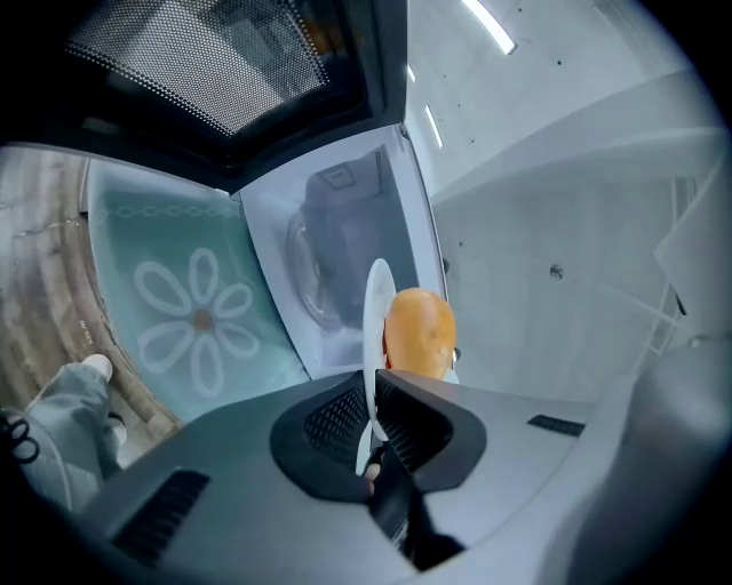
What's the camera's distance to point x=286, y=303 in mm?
Maybe 248 millimeters.
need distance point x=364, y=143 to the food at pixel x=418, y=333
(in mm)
About 219 millimeters apart.
